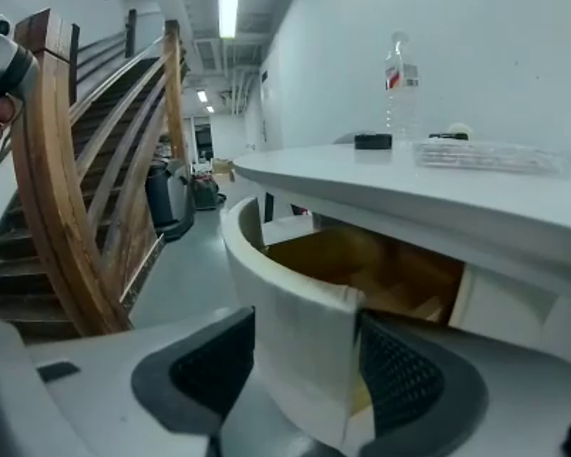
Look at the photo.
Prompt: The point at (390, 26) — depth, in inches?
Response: ~22.4 inches

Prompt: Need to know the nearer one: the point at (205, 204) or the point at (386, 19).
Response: the point at (386, 19)

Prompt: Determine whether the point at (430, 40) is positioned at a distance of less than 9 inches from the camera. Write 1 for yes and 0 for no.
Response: 0

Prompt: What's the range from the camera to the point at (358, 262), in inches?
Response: ~15.0 inches

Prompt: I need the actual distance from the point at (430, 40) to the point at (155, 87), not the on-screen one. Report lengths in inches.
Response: ~82.9 inches

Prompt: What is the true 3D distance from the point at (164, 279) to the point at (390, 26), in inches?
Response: ~72.7 inches

